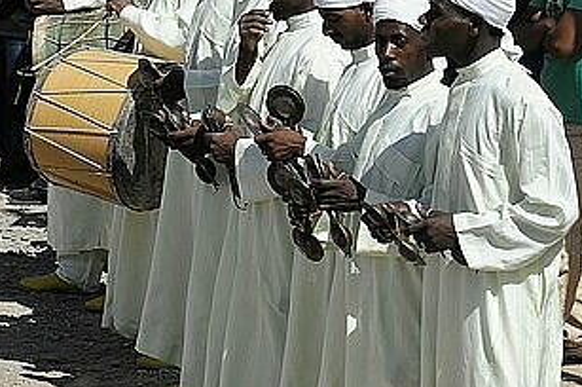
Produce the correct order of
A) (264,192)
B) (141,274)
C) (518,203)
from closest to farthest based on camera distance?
(518,203)
(264,192)
(141,274)

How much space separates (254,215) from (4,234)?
3.86 m

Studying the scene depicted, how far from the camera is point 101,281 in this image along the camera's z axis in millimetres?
10160

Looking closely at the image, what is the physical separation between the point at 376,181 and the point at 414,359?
1.70 feet

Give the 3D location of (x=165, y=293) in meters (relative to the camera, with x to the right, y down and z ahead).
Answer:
(-0.49, 0.39, 8.62)

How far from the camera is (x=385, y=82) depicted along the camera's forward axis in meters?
6.35

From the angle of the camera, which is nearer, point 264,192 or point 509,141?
point 509,141

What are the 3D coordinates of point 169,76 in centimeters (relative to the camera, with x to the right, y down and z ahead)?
(-44, -43, 805)

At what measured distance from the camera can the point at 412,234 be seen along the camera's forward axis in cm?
588

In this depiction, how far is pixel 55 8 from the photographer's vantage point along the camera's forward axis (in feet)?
32.5

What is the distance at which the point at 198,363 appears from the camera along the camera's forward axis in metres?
7.98

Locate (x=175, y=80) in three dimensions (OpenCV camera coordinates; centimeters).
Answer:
(-42, -41, 806)

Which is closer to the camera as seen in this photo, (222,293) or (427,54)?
(427,54)

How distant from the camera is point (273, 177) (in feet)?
21.8

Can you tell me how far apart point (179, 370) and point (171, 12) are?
1472 mm

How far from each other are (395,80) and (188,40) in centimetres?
251

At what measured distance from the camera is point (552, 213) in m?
5.87

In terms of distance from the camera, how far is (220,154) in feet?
23.9

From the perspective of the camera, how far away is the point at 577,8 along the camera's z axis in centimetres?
843

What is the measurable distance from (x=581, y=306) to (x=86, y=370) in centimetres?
200

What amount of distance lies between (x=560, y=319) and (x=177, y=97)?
237 cm

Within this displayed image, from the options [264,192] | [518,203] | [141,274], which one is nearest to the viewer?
[518,203]

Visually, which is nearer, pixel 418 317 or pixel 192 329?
pixel 418 317
